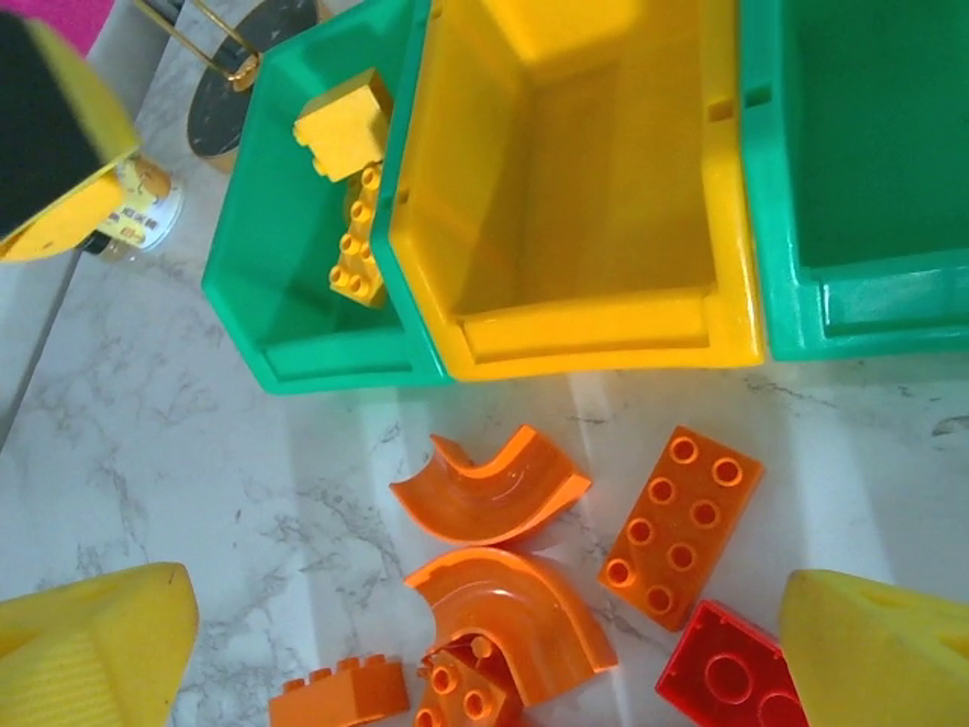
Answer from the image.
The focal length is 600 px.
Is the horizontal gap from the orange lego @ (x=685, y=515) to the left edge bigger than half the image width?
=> yes
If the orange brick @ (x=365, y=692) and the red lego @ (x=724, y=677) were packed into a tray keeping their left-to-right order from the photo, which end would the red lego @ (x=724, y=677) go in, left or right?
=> right
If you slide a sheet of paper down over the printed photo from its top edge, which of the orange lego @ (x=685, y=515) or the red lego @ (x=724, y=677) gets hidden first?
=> the orange lego
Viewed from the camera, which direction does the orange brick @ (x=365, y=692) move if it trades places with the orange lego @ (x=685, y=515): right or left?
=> right
